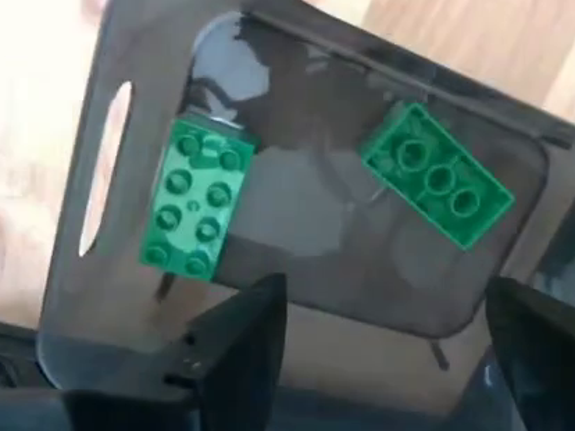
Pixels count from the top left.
Measured from the fingertips, the green block at pixel (414, 156) is 9.6 cm away.
